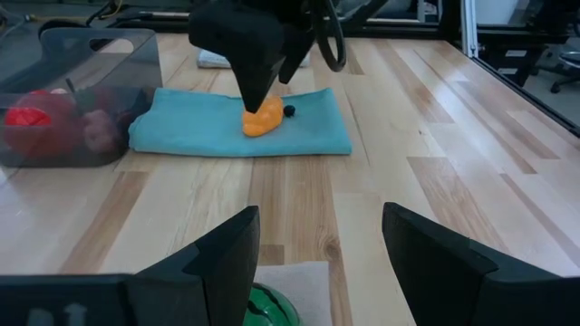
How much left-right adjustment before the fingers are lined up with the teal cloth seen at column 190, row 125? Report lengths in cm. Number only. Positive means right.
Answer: -12.7
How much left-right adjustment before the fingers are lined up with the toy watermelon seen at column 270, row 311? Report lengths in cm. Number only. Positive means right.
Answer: -1.9
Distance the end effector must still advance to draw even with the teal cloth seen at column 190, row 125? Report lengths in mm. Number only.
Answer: 230
